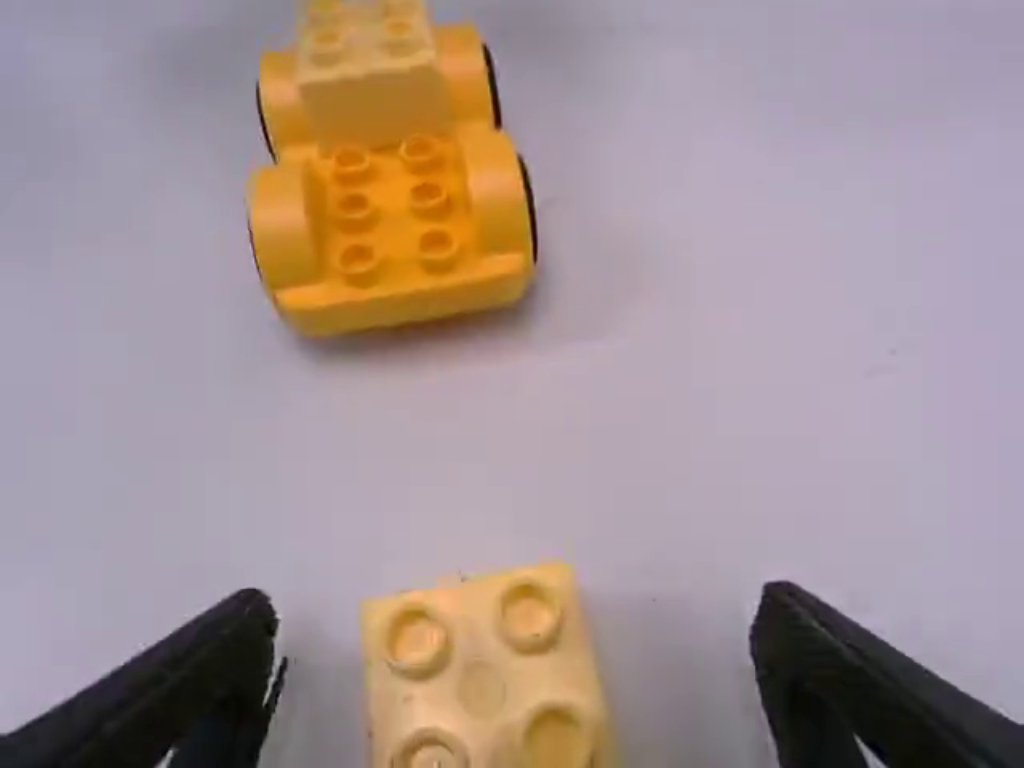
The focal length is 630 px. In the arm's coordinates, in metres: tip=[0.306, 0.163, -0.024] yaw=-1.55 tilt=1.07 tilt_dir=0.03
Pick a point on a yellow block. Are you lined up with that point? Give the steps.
Yellow block: at (482, 671)
Spot straight below the gripper: (518, 621)
Offset right in the image ≈ -0.005 m
Offset up in the image ≈ -0.008 m
Image right, in the arm's axes = (cos(yaw), sin(yaw)) = (cos(-1.55), sin(-1.55)) = (0.021, -1.000)
Image up, in the arm's axes = (-sin(yaw), cos(yaw)) = (1.000, 0.021)
Move = offset right × image right + offset up × image up = -0.005 × (0.021, -1.000) + (-0.008) × (1.000, 0.021) = (-0.008, 0.005) m
Goal = tip + move = (0.306, 0.163) + (-0.008, 0.005) = (0.298, 0.168) m
Length of the move = √((-0.008)² + 0.005²) = 0.009 m
Lined up (within 0.02 m)? 0.009 < 0.02, so yes
